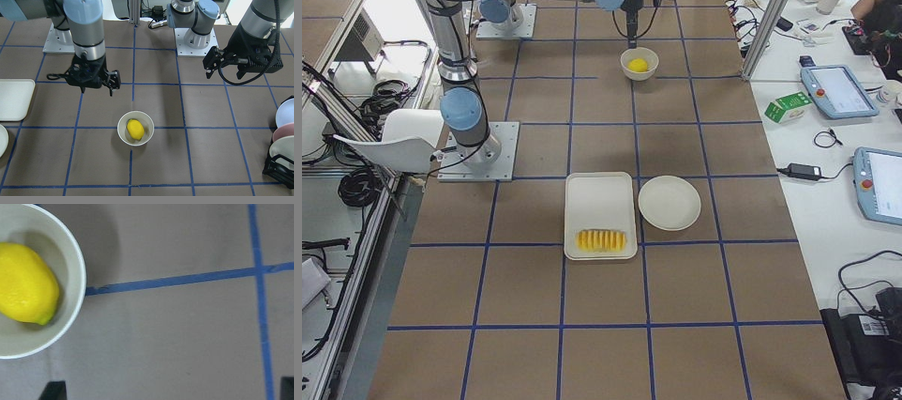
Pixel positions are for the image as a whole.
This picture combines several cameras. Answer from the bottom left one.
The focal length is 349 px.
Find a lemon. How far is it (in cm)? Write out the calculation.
Position in the image: (20, 283)
Edges: (2, 314), (40, 256)
Span in pixels = sqrt((40 - 2)^2 + (314 - 256)^2) = 69 px
Actual span: about 6.8 cm
Distance from the camera = focal length * actual span / span in pixels = 349 * 6.8 / 69 = 34.4 cm
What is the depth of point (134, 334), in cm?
40.5
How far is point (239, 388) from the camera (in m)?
0.411
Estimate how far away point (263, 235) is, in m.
0.406
